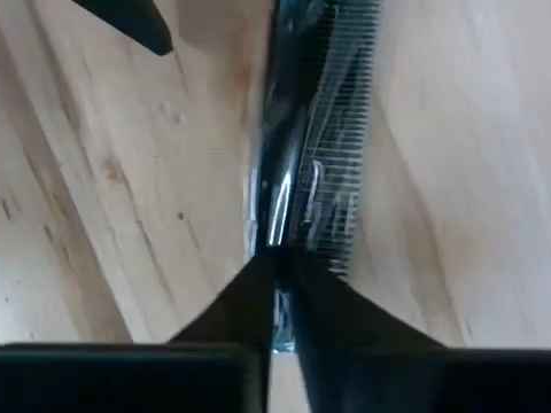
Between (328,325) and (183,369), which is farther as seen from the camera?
(328,325)

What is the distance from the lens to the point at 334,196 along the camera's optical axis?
0.097 metres

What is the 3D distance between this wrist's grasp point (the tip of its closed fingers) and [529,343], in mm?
73

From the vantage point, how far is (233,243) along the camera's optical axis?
0.104 metres

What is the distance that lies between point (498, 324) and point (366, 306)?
61mm

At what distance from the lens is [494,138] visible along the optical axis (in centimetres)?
10.0

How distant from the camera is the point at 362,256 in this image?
10.1 centimetres

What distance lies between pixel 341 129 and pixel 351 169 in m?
0.010

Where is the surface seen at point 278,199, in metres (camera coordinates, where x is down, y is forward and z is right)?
(-0.002, 0.098, 0.001)

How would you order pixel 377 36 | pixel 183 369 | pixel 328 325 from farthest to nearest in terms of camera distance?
pixel 377 36 → pixel 328 325 → pixel 183 369

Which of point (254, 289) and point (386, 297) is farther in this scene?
point (386, 297)

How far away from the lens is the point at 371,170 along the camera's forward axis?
97mm

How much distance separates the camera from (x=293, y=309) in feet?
0.306

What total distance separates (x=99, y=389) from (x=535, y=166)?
111mm

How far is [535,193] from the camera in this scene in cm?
10.2

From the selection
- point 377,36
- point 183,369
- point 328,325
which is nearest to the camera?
point 183,369

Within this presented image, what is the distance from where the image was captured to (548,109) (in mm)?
98

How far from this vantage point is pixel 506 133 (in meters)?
0.100

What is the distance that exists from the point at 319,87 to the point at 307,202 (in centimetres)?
2.9

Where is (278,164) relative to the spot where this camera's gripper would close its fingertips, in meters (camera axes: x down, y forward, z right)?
(-0.031, -0.012, -0.001)

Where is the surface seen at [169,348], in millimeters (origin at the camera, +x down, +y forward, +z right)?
(14, 35, -10)

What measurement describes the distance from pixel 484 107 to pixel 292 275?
65mm

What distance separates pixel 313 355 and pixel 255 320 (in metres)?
0.019

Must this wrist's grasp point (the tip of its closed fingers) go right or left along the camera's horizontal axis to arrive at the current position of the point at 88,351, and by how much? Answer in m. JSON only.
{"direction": "left", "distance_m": 0.019}

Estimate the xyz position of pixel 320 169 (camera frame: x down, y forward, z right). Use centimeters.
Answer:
(-0.9, 9.6, 1.1)
